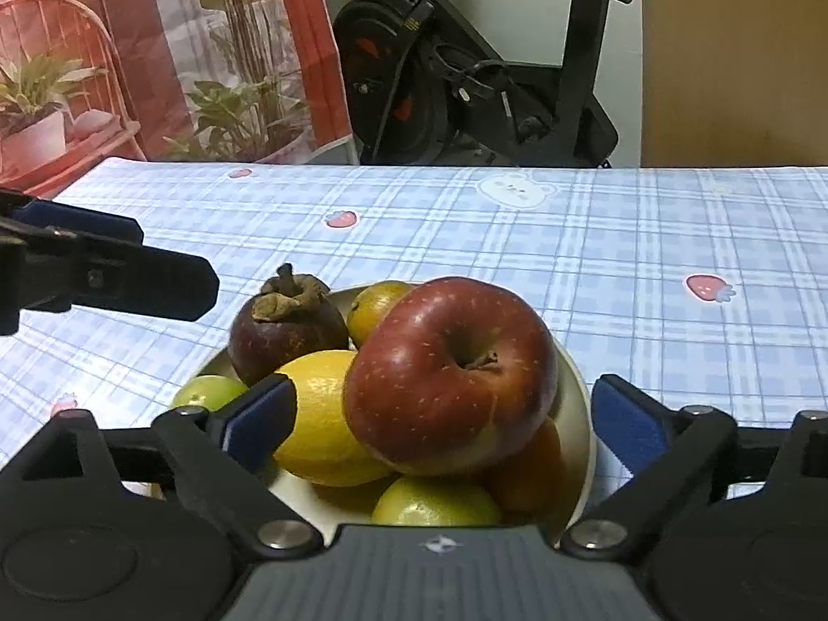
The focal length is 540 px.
<question>Using the usual image convention with the origin at the top-left corner, which has a smaller row index: the apple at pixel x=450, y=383 or the small orange at pixel x=521, y=483?
1. the small orange
2. the apple</question>
<answer>2</answer>
<question>Viewing this photo on a small screen that starts at the top and scrolls down, which of the apple or the small orange at pixel x=521, y=483 comes into view first?
1. the small orange
2. the apple</question>
<answer>2</answer>
